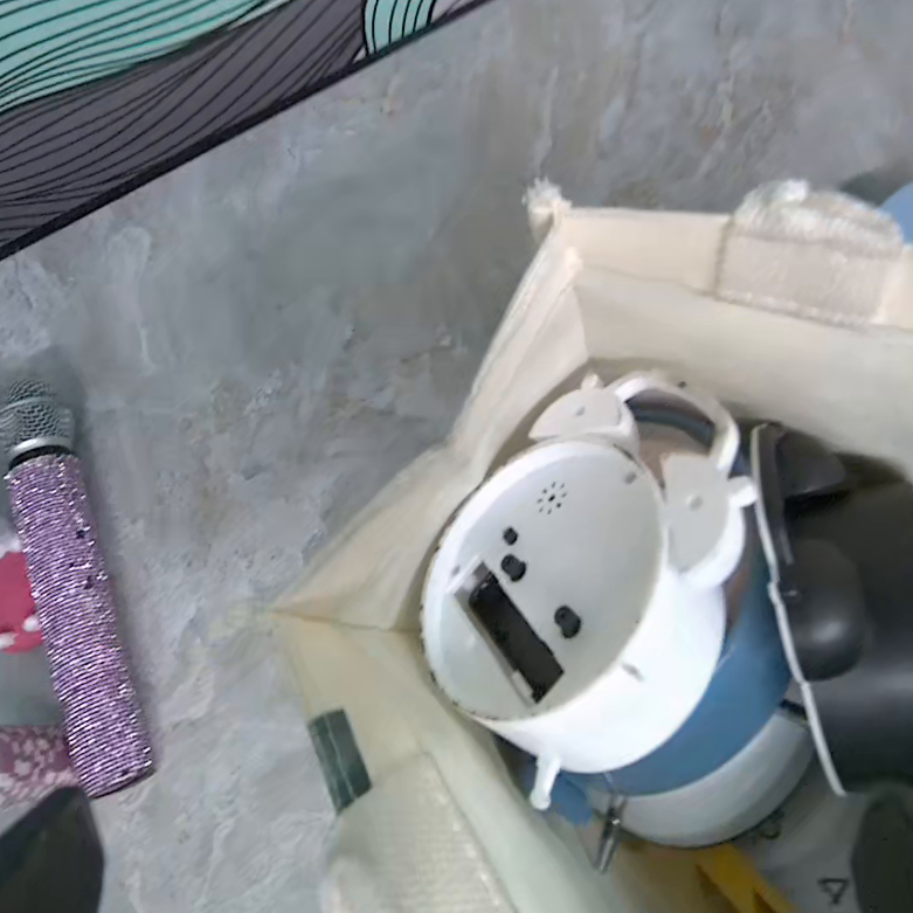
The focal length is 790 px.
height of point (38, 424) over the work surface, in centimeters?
3.3

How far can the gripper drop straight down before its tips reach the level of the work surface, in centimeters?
32.4

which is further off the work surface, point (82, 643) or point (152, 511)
point (82, 643)

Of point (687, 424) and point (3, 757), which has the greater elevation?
point (687, 424)

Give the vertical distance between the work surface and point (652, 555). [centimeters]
20.6

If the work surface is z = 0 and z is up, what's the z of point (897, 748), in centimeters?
16.4

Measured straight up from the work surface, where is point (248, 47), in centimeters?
3.8

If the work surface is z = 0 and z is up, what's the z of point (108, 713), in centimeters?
3.0

